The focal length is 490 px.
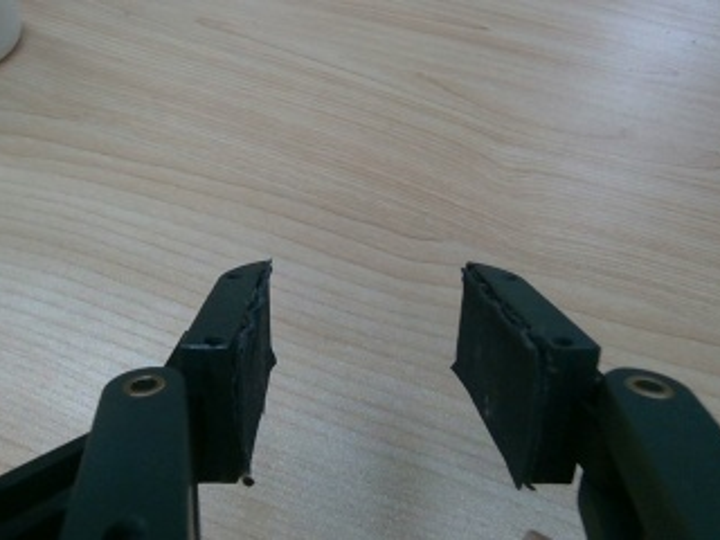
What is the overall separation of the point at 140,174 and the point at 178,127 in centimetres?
3.0

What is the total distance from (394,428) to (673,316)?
0.104 meters

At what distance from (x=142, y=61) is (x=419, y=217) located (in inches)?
5.87

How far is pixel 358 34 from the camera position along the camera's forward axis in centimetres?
24.9

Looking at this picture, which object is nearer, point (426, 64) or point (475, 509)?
point (475, 509)

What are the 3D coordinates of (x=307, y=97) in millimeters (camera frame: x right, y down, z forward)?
(-24, -76, 216)

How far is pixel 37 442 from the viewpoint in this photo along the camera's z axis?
12.2cm

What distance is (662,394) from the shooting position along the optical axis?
0.068 m

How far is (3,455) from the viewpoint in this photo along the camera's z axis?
0.119 meters

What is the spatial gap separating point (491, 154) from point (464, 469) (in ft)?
0.421

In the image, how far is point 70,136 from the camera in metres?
0.187

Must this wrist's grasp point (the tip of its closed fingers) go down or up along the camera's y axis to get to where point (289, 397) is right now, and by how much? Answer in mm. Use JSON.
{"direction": "down", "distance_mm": 30}

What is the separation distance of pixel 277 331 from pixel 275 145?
85 millimetres

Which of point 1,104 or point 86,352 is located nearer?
point 86,352

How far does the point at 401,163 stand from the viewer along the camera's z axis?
0.198 m

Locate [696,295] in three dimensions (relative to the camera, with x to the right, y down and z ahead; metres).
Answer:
(0.115, 0.009, 0.175)

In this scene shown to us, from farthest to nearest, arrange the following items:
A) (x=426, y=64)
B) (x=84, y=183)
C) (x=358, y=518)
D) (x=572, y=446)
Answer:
(x=426, y=64), (x=84, y=183), (x=358, y=518), (x=572, y=446)

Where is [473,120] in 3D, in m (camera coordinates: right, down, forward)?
(0.049, -0.066, 0.219)

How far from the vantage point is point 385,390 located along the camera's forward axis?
14.2cm

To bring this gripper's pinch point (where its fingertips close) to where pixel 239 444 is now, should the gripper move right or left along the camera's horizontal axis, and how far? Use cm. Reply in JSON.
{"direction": "left", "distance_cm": 2.0}

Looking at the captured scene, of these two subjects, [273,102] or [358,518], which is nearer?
[358,518]

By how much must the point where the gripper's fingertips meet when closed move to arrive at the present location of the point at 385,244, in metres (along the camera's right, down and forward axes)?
(0.008, -0.016, 0.060)

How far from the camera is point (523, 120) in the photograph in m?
0.222

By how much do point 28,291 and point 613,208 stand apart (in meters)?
0.211

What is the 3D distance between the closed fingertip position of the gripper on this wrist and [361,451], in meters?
0.046

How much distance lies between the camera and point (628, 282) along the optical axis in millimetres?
176

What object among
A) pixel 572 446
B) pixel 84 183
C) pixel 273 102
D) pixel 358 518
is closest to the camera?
pixel 572 446
